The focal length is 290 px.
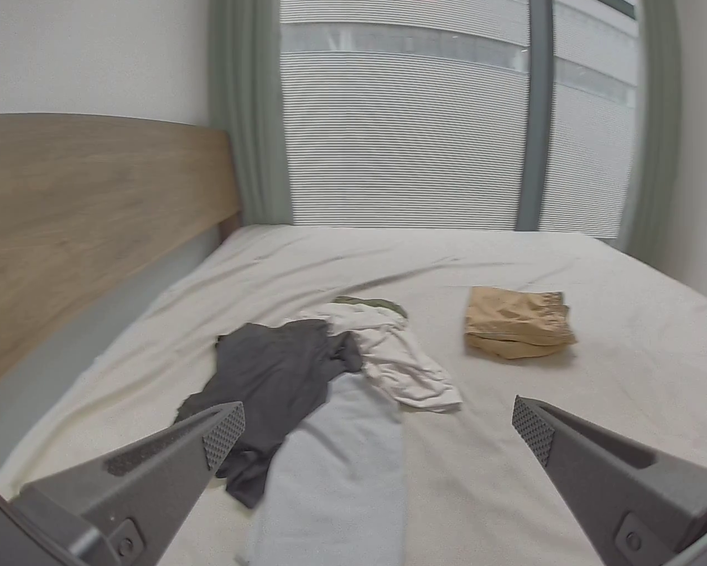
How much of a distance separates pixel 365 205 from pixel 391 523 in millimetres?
1396

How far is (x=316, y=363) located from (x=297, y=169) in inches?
47.43

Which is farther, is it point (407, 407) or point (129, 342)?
point (129, 342)

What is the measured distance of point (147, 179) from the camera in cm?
66.4

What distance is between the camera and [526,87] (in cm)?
122.8

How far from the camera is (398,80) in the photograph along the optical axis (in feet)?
4.036

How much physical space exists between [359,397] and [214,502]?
9.58 inches

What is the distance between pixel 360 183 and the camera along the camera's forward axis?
1.436 metres

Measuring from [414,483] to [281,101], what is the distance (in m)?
1.415

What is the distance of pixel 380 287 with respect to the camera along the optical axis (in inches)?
31.26

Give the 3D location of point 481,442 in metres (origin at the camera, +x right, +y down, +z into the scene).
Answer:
(0.179, 0.233, 0.360)

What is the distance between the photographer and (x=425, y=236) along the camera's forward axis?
1265 millimetres

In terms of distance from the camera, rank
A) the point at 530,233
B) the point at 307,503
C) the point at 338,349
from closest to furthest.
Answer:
the point at 307,503 < the point at 338,349 < the point at 530,233

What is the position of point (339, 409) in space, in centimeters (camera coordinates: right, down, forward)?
(-2.1, 18.3, 39.7)

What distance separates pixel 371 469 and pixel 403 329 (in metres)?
0.282

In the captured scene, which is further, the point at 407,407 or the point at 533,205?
the point at 533,205

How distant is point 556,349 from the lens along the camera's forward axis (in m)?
0.498

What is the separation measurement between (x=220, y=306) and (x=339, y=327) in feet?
1.079

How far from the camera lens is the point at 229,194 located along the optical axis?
4.026ft

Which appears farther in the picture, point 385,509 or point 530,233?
point 530,233

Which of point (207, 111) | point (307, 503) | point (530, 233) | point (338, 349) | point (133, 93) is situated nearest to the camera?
point (307, 503)

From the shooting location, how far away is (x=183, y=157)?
0.846 meters

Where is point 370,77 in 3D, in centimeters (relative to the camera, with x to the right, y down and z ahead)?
(7.6, -102.9, 122.4)
